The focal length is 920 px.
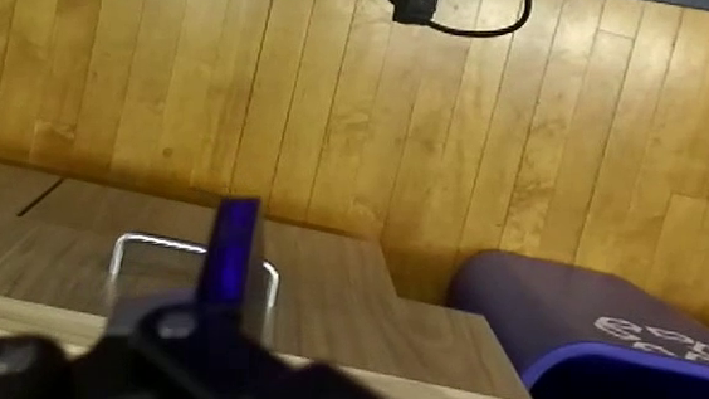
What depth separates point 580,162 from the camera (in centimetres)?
135.5

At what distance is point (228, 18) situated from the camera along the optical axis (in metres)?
1.279

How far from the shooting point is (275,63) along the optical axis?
1.297 metres

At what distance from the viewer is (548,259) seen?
1.380 m

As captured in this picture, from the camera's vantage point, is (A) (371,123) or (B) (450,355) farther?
(A) (371,123)

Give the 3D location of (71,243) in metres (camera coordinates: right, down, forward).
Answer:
(-0.194, 0.030, 0.629)

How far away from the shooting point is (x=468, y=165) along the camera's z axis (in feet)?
4.412

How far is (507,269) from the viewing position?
1.244 m

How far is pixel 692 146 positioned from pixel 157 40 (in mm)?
793

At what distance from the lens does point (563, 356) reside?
90.3 centimetres

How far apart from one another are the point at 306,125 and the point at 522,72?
322 millimetres

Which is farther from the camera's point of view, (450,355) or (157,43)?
(157,43)

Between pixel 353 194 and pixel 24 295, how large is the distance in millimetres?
840

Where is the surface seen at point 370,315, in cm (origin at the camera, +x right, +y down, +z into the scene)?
(1.1, 7.9, 63.8)

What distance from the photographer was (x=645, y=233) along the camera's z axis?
138.2 cm

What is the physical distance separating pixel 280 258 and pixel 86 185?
30.5 cm

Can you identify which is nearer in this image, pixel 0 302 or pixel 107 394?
pixel 107 394
